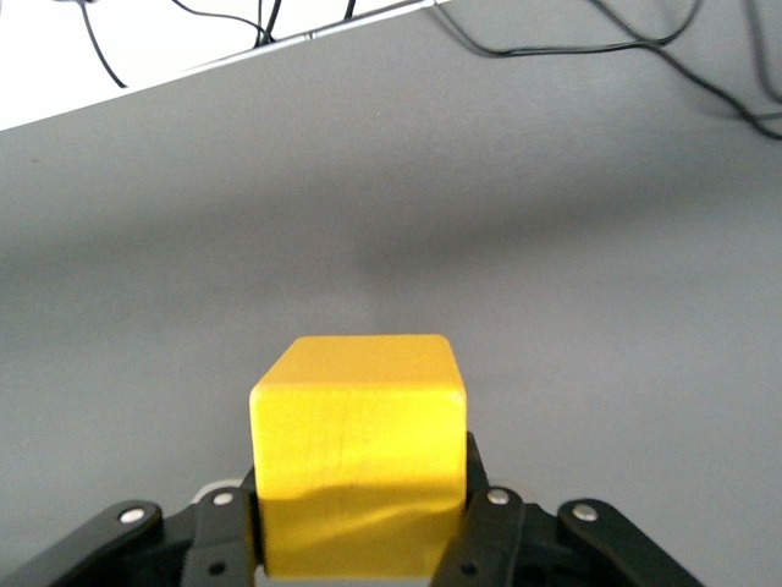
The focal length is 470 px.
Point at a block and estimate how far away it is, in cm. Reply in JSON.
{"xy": [359, 416], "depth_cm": 11.2}
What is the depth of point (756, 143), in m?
0.346
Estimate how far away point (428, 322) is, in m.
0.380
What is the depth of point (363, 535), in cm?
11.5
